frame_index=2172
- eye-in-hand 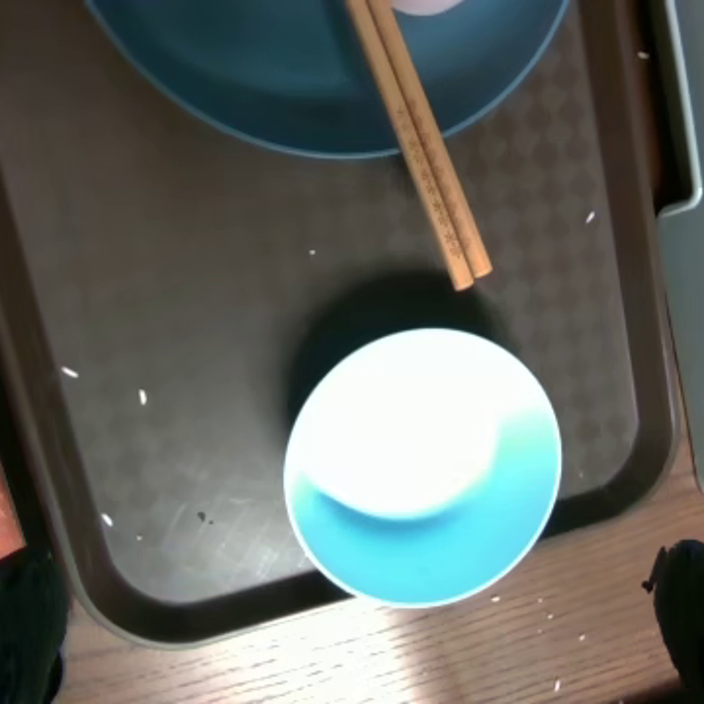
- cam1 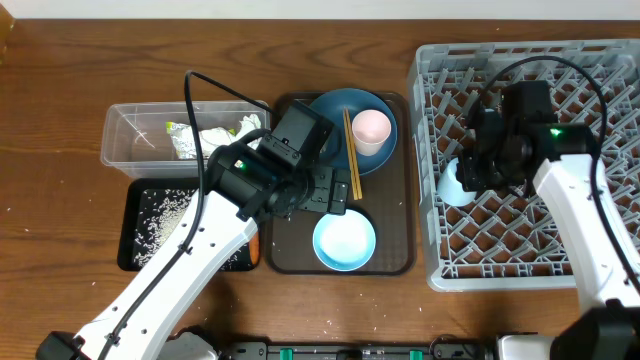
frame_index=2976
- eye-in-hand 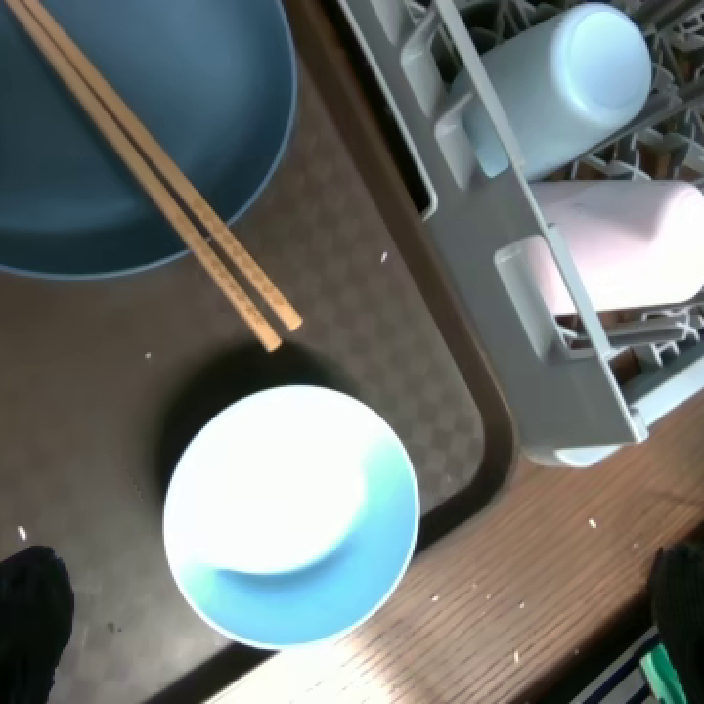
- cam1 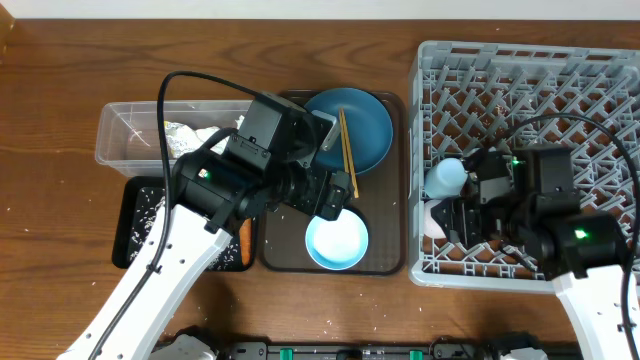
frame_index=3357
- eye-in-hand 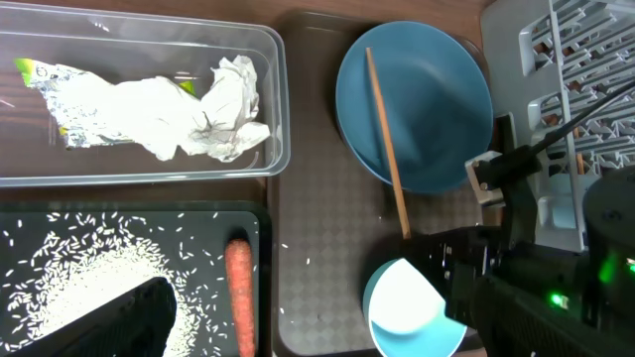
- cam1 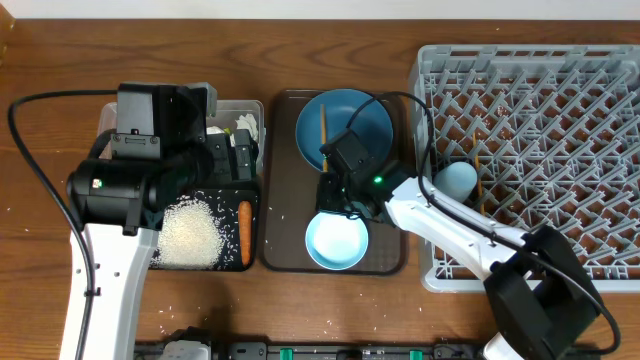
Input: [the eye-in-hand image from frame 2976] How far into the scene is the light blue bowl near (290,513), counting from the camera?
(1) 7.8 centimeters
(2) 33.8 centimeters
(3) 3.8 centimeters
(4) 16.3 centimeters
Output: 2
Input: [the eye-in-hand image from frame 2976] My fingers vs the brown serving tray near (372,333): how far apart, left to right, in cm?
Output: right: 1.0 centimeters
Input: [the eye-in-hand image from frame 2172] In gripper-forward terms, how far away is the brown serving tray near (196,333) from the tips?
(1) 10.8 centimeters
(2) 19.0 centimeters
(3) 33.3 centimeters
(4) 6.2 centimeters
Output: 2
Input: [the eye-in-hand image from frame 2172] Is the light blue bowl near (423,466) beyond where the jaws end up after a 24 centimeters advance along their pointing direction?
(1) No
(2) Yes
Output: 1
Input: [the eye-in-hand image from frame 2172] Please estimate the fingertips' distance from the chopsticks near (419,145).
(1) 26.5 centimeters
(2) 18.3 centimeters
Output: 2
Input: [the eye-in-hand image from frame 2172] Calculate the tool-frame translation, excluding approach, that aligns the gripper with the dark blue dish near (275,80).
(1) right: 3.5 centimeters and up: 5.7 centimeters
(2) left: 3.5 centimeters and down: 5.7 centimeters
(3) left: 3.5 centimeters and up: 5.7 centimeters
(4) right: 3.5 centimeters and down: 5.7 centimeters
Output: 3
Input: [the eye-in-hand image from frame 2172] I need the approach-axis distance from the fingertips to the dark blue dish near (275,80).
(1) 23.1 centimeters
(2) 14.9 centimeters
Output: 1
